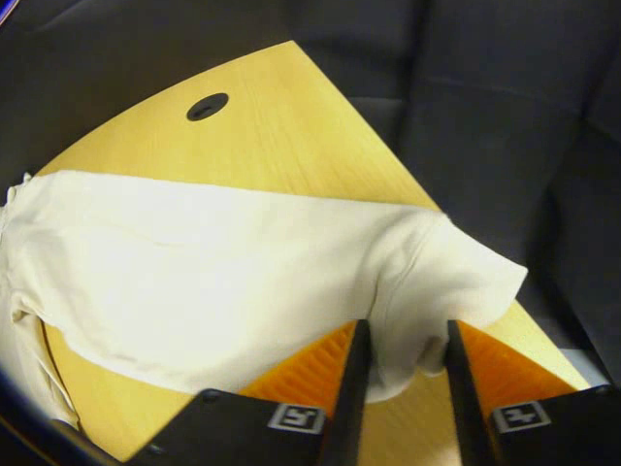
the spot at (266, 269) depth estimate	7.6 inches.
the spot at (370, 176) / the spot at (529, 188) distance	17.4 inches.
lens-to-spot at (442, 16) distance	13.1 inches.
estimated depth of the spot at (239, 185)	9.3 inches.
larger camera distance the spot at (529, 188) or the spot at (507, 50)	The spot at (529, 188).
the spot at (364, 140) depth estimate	9.3 inches.
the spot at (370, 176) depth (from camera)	8.3 inches.
